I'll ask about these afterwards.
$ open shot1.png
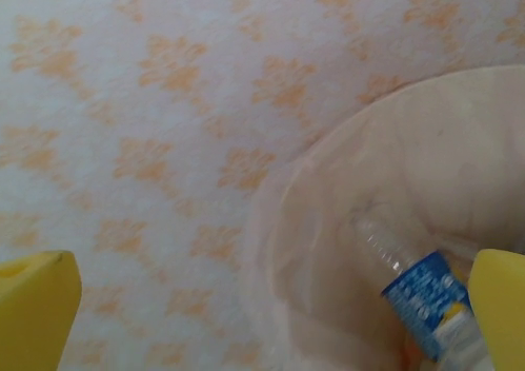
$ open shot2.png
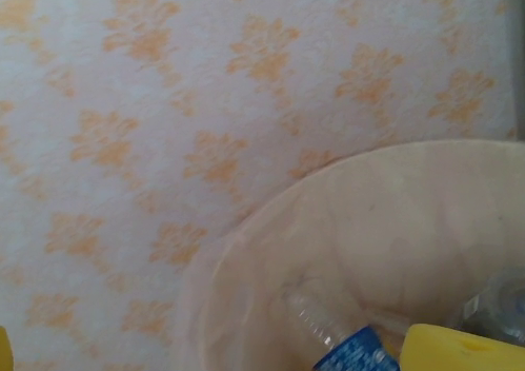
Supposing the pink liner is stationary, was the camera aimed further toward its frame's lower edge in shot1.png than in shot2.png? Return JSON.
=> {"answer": "yes"}
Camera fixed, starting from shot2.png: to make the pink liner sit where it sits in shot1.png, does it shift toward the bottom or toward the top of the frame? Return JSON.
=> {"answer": "toward the top"}
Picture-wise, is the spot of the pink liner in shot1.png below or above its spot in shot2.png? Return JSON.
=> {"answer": "above"}
